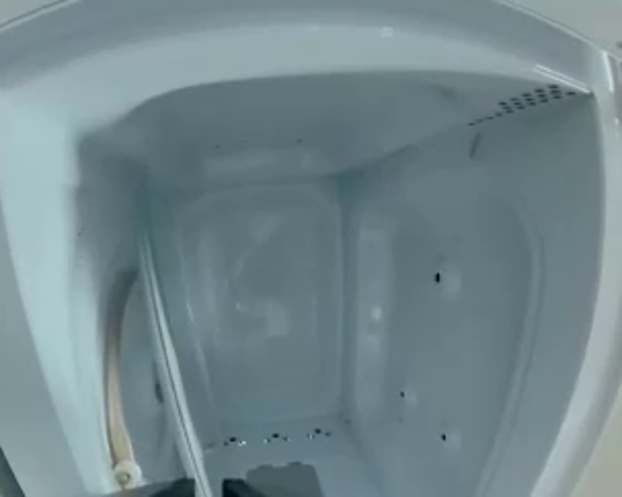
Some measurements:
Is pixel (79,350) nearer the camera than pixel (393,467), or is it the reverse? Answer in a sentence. It looks like pixel (79,350) is nearer.
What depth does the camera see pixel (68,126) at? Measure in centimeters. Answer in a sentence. The camera is 7.7 cm from pixel (68,126).
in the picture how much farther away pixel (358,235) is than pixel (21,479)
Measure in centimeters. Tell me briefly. Close to 25.8 cm.
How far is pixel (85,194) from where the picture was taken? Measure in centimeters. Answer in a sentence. I'd estimate 9.9 cm.
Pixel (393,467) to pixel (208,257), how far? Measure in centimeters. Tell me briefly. Around 26.9 cm.
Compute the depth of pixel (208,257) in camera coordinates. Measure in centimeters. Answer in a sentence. Its depth is about 29.4 cm.
